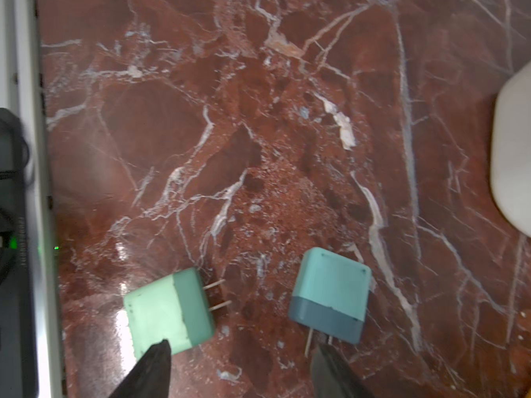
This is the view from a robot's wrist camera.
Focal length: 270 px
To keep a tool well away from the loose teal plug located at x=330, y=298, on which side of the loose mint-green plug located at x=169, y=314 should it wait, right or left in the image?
Left.

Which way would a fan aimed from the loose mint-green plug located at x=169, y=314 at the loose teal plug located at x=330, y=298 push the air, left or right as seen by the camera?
Right.

